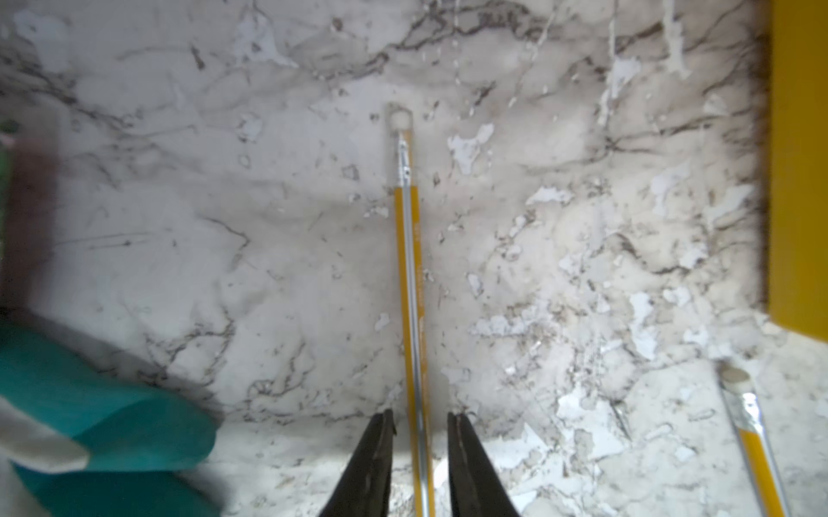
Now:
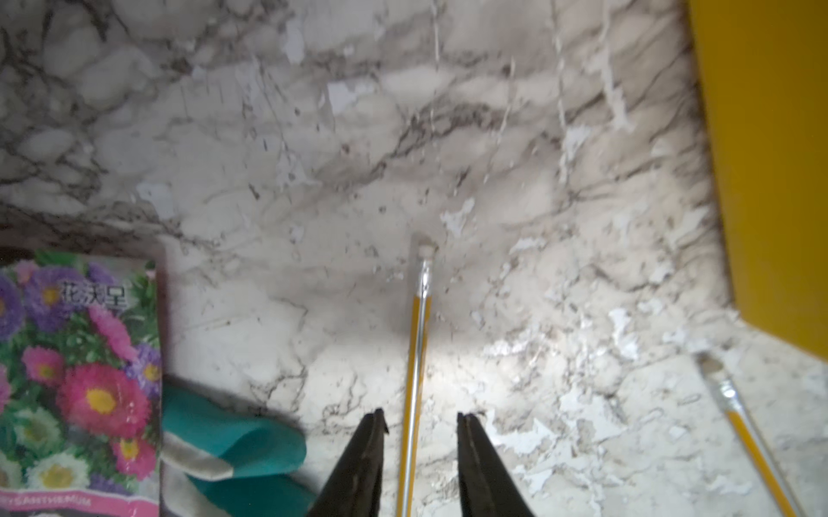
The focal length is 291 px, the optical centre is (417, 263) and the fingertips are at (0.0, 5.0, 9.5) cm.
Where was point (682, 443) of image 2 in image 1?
[687, 468]
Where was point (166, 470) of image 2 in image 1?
out of view
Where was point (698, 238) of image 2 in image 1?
[738, 221]
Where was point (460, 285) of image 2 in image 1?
[460, 237]
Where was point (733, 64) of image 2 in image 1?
out of view
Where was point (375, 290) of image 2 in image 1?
[348, 226]
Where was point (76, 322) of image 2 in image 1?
out of view
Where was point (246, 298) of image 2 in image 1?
[161, 210]
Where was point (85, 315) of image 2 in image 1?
out of view
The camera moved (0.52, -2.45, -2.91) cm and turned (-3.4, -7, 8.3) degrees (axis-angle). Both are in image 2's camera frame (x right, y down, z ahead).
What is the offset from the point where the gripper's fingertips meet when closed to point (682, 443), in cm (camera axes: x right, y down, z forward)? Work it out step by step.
Same point in image 1: (687, 468)
Lens distortion: small
Without the rotation = (687, 468) rotated by (3.4, 7, -8.3) degrees = (779, 422)
Parallax in x = 779 - 682 = 97 px
Pixels from centre = 779 - 417 = 362 px
Depth = (focal length * move right - pixels from centre * move ahead) / parallax = (291 * 0.52 - 362 * (-2.91)) / 97 = (151.32 - (-1053.42)) / 97 = 1204.74 / 97 = 12.4 cm
Right of the camera: about 11.4 cm
Down from the camera: about 7.2 cm
From the fingertips = (right, down, depth) - fingertips = (11.4, 7.2, 12.4) - (0.0, 5.0, 9.5) = (11.4, 2.2, 2.9) cm
Between the fingers? no
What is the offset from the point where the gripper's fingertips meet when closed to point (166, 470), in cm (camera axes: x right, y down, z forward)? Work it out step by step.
Same point in image 1: out of view, so can't triangulate
Estimated depth: about 13.1 cm
Right of the camera: about -11.4 cm
Down from the camera: about 8.8 cm
From the fingertips = (right, down, depth) - fingertips = (-11.4, 8.8, 13.1) - (0.0, 5.0, 9.5) = (-11.4, 3.8, 3.6) cm
Between the fingers? no
